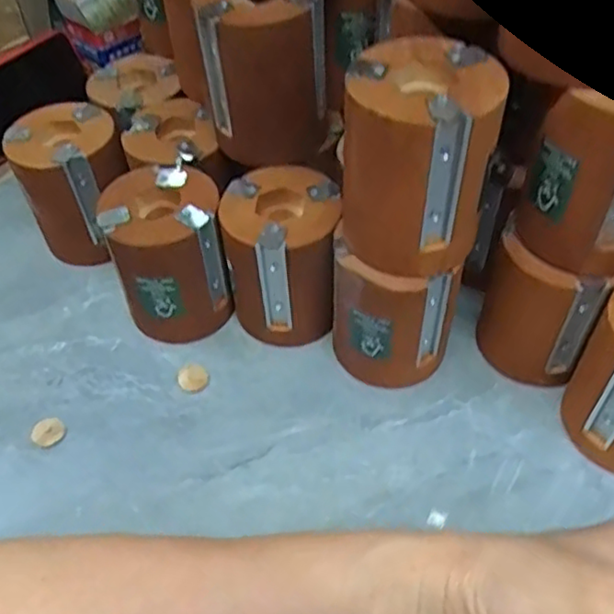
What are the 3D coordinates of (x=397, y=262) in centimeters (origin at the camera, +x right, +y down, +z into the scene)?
(4.9, -2.4, 35.4)

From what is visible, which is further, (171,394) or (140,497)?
(171,394)

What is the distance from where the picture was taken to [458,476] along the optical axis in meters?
0.39

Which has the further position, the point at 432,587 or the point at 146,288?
the point at 146,288

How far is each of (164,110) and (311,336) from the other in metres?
0.19

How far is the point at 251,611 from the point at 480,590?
7.8cm

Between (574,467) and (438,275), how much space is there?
5.85 inches

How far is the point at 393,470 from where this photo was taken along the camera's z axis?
398 mm

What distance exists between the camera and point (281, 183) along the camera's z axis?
0.41 metres

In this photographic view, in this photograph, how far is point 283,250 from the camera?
1.263 feet

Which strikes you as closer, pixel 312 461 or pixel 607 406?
pixel 607 406

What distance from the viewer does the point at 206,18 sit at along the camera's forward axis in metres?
0.36

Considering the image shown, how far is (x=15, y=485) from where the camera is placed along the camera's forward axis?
0.40 m

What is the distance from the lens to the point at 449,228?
1.115ft

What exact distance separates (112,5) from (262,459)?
17.17 inches

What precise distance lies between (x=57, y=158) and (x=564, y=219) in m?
0.32

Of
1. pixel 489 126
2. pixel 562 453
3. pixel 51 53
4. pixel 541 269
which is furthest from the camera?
pixel 51 53

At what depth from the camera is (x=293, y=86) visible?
393mm

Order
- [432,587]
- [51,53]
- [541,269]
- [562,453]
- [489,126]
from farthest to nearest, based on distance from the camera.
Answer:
[51,53]
[562,453]
[541,269]
[489,126]
[432,587]

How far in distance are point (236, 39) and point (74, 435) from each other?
0.863 feet

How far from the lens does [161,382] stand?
44.2 cm

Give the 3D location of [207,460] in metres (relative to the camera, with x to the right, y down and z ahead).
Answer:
(-0.062, 0.096, 0.406)

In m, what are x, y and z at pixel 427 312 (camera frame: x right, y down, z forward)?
(0.073, 0.004, 0.390)
